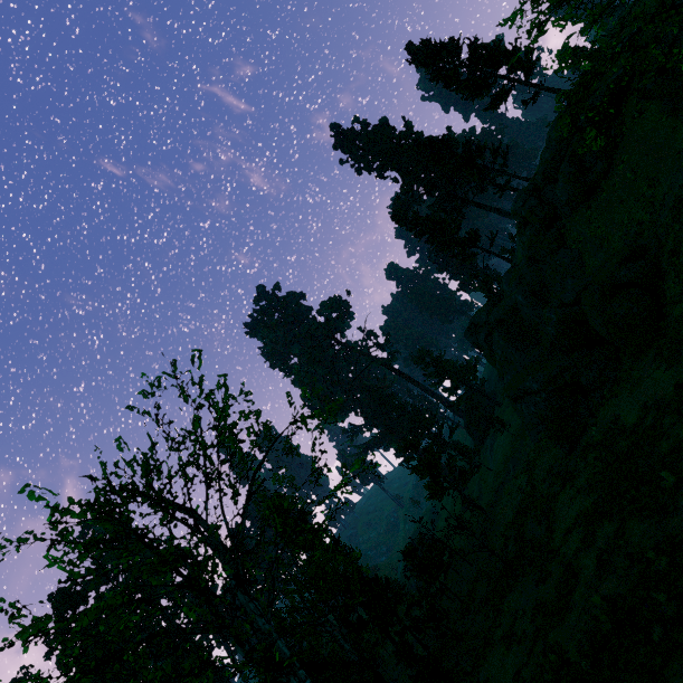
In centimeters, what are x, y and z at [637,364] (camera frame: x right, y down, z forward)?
(1520, 121, 1818)

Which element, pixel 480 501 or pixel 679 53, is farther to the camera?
pixel 480 501

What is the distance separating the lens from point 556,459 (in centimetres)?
2401

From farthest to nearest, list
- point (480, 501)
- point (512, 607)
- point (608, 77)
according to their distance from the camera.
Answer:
point (480, 501) → point (608, 77) → point (512, 607)

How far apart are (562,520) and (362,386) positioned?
59.7 meters

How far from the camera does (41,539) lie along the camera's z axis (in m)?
11.2

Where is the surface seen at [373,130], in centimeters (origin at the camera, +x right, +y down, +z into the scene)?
(602, -3812, 6459)

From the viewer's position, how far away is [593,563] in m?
11.8

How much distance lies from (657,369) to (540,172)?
19.1m

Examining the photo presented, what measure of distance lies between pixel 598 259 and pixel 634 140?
25.1 ft

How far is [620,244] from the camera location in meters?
23.3

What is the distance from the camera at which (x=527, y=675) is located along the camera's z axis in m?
13.0

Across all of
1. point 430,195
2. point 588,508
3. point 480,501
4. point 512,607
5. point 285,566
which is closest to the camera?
point 588,508

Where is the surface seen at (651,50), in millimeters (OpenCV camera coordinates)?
(7691, -7196, 8817)

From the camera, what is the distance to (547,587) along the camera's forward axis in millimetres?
16613

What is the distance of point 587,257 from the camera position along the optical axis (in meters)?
27.0

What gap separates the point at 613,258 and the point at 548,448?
1417cm

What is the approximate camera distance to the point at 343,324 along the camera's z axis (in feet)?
262

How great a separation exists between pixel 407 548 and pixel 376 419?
38.7 m

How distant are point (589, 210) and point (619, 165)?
11.2 feet

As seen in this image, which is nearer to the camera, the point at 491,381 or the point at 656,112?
the point at 656,112

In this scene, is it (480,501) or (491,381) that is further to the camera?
(491,381)

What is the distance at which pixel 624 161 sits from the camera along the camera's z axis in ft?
73.0
